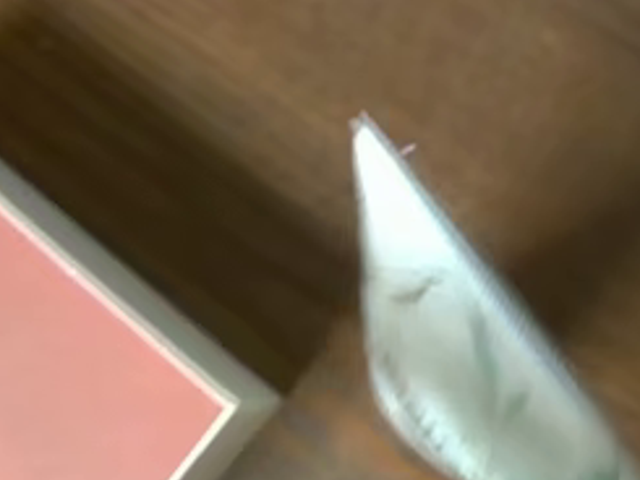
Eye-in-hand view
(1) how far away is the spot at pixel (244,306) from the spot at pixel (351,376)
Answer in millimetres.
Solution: 47 millimeters.
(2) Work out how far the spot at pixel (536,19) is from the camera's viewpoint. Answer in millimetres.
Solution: 324 millimeters.
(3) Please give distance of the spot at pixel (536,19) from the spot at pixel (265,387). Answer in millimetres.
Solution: 173 millimeters.
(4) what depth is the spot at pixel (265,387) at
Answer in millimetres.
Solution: 302 millimeters.
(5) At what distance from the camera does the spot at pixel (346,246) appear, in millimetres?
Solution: 316 millimeters.
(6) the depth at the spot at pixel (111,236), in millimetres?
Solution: 323 millimeters.
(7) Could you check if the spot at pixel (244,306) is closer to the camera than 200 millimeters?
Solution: No.
